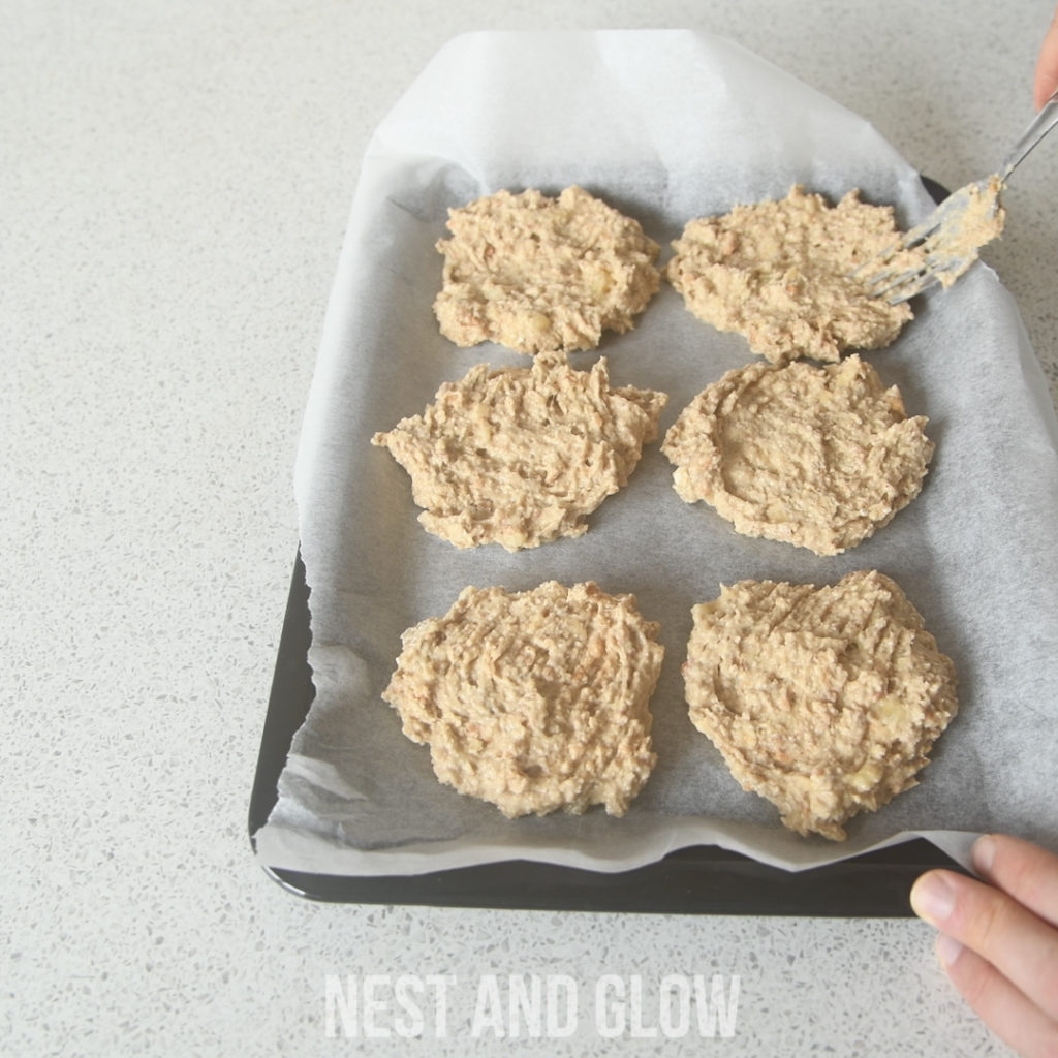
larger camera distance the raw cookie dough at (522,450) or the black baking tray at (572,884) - The raw cookie dough
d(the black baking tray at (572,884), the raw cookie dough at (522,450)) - 165 mm
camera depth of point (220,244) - 655 mm
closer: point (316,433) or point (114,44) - Point (316,433)
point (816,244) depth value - 617 mm
